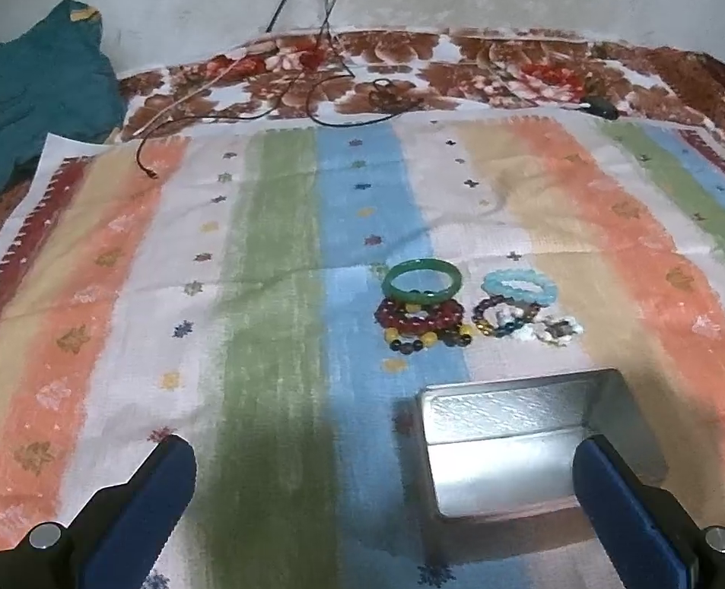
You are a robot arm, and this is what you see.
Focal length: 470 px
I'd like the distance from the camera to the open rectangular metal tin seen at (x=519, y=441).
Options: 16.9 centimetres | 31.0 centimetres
31.0 centimetres
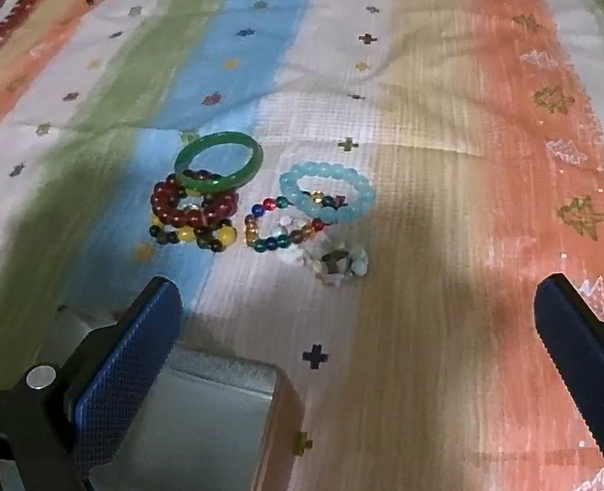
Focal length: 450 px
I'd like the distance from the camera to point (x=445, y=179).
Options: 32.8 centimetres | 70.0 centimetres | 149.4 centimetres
32.8 centimetres
